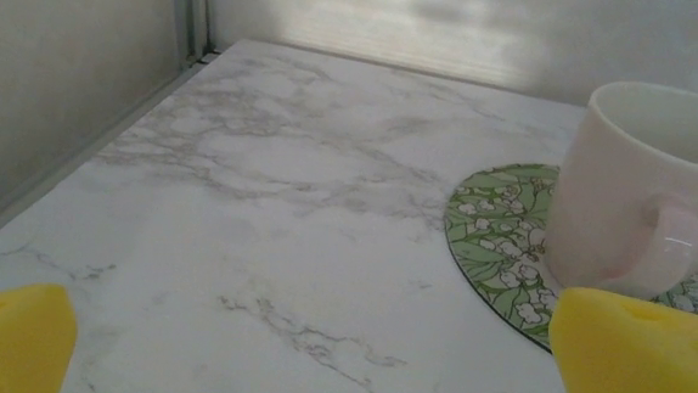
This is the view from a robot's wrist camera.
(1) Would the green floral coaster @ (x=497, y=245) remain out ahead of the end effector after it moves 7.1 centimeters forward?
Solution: Yes.
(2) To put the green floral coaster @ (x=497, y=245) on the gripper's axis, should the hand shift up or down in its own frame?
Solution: It's down.
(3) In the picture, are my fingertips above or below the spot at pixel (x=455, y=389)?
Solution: The fingertips appear above the spot at pixel (x=455, y=389) in the picture.
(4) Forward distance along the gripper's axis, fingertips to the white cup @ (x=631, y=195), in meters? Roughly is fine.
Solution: Around 0.11 meters to go.
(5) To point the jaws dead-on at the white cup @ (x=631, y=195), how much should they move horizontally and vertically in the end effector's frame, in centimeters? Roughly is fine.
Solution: It's 14 centimeters to the right and 4 centimeters down in the gripper's frame.
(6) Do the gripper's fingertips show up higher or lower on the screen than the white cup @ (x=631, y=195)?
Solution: In the picture, the gripper's fingertips appear lower than the white cup @ (x=631, y=195).
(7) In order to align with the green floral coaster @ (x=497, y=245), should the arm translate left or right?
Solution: I'm going with right.
